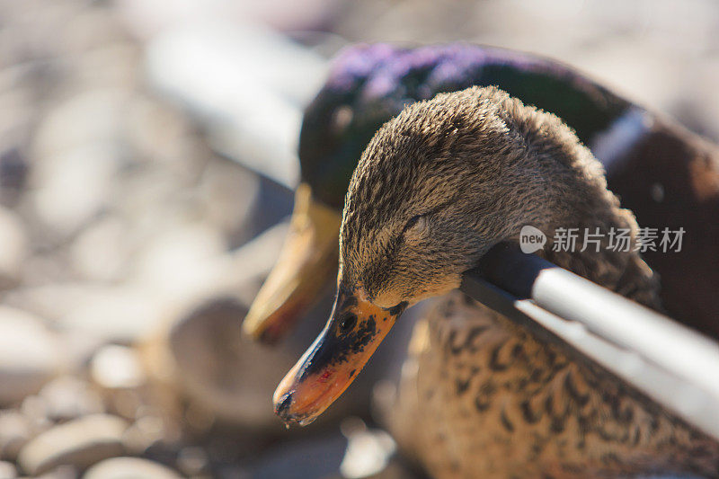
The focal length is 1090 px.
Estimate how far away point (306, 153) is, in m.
0.35
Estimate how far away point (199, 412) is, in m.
0.40
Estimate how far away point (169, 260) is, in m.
0.48
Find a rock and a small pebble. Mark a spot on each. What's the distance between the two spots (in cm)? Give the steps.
Rock: at (226, 364), depth ≈ 39.5 cm
Small pebble: at (74, 444), depth ≈ 36.8 cm
Difference in the image plane ≈ 5.4 cm
Depth difference = 39.5 − 36.8 = 2.7 cm
Total distance = √(difference in the image plane² + depth difference²) = √(5.4² + 2.7²) = 6.0 cm
